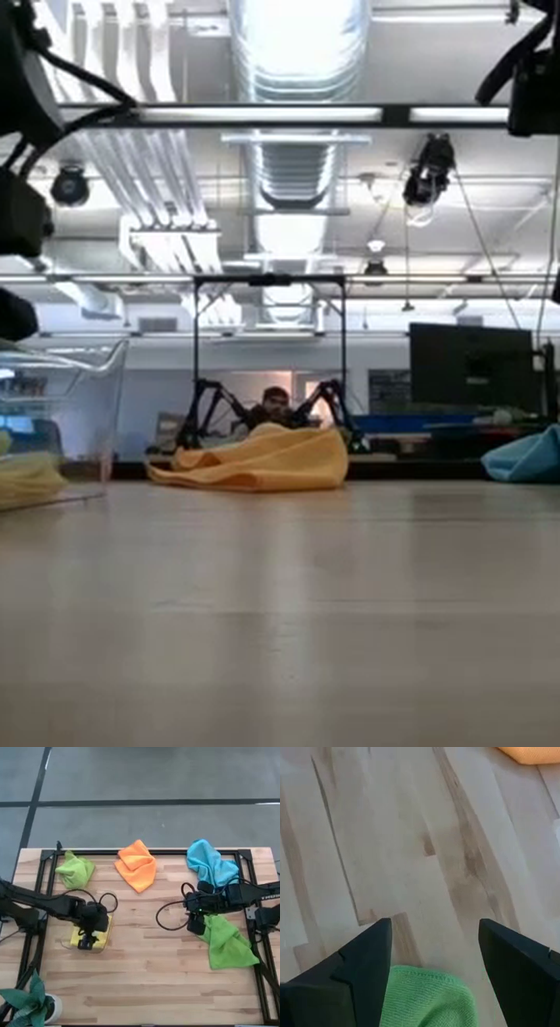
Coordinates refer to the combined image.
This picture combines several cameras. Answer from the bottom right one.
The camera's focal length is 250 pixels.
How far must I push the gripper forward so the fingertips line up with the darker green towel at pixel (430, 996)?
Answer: 6 centimeters along the approach axis.
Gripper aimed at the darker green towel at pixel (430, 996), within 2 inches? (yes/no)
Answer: No.
